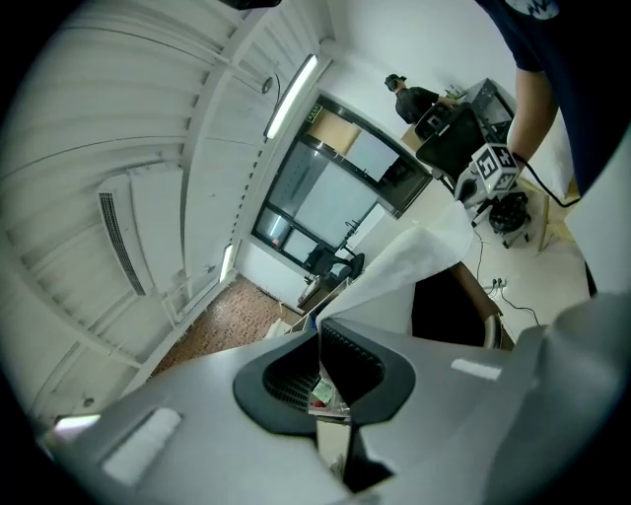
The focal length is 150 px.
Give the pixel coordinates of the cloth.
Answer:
[415,261]

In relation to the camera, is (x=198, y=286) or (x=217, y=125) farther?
(x=198, y=286)

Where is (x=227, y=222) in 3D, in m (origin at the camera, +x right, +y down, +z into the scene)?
(-1.927, -0.543, 2.895)

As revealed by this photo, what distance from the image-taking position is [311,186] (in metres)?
2.994

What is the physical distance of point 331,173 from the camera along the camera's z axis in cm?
276.7

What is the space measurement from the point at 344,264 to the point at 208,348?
3.481 metres

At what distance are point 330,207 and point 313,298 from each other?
1876 millimetres

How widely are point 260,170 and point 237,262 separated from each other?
2.787 m

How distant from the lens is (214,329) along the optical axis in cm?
287.2

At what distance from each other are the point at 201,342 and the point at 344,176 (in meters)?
4.733

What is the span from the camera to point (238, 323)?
3300mm

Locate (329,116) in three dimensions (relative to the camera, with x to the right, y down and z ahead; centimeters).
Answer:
(23.3, -244.0, 224.6)

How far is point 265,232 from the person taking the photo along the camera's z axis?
379.3 cm

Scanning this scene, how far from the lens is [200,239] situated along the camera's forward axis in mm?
2272

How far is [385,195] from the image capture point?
106.97 inches

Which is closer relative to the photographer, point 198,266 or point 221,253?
point 198,266

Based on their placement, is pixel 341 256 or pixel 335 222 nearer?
pixel 341 256

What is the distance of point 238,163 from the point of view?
2.068 m
